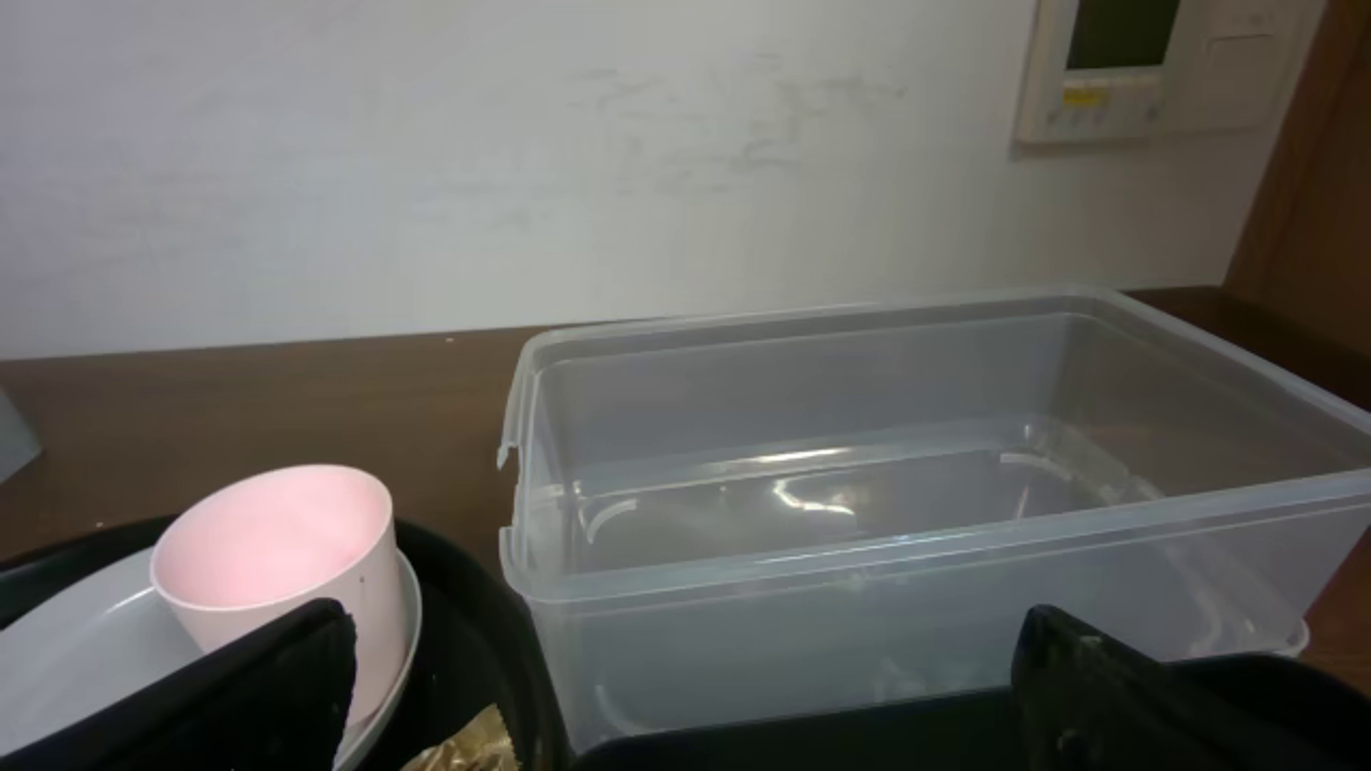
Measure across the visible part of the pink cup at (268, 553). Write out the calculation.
Actual span ≈ 8.7 cm
Opposite edges: (187, 512), (403, 622)
Apparent span = sqrt((403 - 187)^2 + (622 - 512)^2) = 242 px
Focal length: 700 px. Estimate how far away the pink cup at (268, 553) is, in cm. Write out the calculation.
Depth = focal length * actual span / apparent span = 700 * 8.7 / 242 = 25.2 cm
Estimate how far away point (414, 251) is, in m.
0.592
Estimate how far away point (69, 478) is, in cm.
44.2
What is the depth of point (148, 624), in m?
0.318
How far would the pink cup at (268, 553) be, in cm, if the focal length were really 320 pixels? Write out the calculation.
Depth = focal length * actual span / apparent span = 320 * 8.7 / 242 = 11.5 cm
